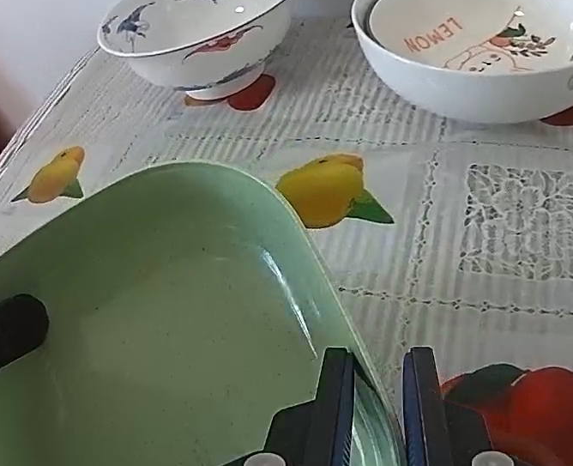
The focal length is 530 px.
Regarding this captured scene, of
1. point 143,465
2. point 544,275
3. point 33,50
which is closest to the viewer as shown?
point 143,465

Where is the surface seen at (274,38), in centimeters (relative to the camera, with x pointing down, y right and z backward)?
(-15.1, -1.3, -39.3)

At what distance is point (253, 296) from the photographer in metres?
0.161

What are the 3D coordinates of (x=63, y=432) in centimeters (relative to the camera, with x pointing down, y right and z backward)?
(6.7, -7.9, -16.1)

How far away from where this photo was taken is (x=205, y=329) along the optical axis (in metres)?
0.161

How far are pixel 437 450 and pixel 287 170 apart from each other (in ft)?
0.928

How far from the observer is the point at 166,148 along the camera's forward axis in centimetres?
41.2

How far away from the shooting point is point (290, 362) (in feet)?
0.499

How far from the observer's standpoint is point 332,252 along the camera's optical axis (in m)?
0.308

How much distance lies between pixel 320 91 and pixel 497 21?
0.162 meters

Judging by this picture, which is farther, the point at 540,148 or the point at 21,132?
the point at 21,132

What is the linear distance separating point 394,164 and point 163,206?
201 millimetres

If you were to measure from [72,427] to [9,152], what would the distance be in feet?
1.361

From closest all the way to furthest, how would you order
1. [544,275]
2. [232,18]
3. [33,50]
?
[544,275]
[232,18]
[33,50]

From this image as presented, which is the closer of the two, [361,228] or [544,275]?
[544,275]

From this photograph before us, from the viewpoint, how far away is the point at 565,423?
210 mm

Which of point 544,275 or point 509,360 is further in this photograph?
point 544,275

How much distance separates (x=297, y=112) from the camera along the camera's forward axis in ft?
1.319

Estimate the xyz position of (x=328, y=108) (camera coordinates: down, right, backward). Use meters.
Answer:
(-0.095, 0.031, -0.397)

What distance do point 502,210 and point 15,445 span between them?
276 millimetres

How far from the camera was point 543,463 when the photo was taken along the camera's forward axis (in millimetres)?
178

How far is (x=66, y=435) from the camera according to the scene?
16.0 centimetres

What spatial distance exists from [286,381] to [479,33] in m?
0.358
